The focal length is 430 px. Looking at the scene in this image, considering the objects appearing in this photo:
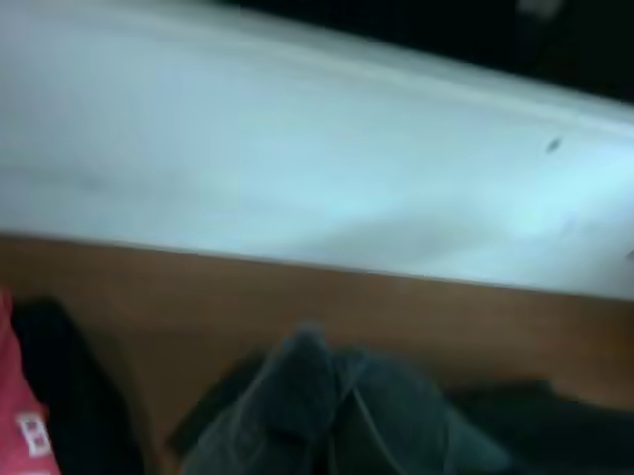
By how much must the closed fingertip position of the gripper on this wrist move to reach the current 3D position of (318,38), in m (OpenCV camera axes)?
(0.002, -0.268, 0.408)

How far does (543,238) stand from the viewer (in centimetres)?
77.5

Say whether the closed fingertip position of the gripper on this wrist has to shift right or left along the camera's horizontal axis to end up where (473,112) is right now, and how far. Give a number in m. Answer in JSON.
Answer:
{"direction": "right", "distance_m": 0.212}

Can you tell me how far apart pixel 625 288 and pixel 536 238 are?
1.077 ft

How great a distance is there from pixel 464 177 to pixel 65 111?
557mm

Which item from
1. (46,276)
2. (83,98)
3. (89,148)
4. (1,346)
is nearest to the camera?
(1,346)

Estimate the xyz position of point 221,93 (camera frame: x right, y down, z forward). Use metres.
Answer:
(-0.118, -0.179, 0.535)

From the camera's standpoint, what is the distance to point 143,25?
0.474m

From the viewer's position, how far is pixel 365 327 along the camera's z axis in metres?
0.715

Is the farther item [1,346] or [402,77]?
[402,77]

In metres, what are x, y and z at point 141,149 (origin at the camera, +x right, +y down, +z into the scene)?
(-0.236, -0.119, 0.583)

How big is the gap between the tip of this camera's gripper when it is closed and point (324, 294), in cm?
64.9

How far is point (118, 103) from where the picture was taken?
53.5 centimetres

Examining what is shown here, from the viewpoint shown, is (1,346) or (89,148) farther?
(89,148)

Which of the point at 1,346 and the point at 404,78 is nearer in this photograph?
the point at 1,346

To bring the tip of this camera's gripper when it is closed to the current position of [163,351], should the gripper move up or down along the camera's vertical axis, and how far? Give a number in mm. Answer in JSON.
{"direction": "down", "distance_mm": 126}

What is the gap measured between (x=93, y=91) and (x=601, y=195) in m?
0.780

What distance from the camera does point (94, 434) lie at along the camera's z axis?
0.478m

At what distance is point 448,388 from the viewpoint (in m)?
0.676

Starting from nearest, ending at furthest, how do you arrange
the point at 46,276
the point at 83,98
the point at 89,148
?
the point at 83,98
the point at 89,148
the point at 46,276

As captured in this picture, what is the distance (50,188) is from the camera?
2.031ft

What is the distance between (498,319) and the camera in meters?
0.803

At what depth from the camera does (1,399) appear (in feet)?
1.402

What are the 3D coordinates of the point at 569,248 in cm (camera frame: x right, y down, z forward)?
(48.3, 2.1, 80.3)

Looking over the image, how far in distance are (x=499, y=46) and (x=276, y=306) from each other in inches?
19.61

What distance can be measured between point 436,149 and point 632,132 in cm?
29.4

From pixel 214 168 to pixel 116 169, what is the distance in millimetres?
135
